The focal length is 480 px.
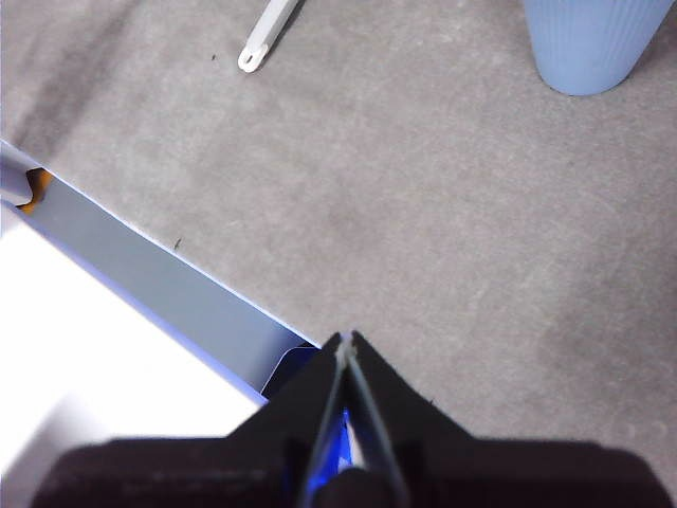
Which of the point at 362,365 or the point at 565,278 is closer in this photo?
the point at 362,365

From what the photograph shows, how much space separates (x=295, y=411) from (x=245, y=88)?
13.36 inches

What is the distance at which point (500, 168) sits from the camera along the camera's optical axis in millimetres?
295

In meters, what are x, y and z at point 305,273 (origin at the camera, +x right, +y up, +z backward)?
(-0.028, -0.014, -0.324)

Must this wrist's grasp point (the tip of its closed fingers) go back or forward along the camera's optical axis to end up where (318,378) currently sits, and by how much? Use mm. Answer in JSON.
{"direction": "back", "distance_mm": 33}

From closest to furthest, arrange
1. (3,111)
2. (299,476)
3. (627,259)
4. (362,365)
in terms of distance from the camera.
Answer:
(299,476) → (362,365) → (627,259) → (3,111)

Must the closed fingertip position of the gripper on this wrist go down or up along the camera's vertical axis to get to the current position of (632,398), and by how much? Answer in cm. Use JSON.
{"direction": "down", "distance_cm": 4.9}

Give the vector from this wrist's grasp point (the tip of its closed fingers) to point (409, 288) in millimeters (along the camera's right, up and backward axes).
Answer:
(39, 4, -163)

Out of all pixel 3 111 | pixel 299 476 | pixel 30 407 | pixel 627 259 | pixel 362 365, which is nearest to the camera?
pixel 299 476

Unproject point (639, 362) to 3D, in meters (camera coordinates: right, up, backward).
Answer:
(0.151, -0.057, -0.247)

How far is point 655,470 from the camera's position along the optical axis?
23.4 centimetres

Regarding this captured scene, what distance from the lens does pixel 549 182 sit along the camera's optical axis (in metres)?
0.28

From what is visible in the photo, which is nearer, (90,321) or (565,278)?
(565,278)

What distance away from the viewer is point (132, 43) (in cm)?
43.5

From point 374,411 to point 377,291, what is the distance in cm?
21.5

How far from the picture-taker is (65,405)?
36.5 cm

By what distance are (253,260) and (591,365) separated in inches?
8.70

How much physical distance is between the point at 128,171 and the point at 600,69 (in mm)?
350

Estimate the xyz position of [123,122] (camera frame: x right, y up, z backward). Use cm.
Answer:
(-19.4, 11.3, -41.6)

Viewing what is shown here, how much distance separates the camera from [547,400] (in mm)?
257

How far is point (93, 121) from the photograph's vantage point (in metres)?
0.43

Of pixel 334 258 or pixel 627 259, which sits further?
pixel 334 258

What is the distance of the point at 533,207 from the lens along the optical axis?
283mm

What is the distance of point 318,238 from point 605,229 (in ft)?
0.57

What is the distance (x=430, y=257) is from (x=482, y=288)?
0.04 metres

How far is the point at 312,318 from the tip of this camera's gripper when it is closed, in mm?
183

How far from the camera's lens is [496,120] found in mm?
304
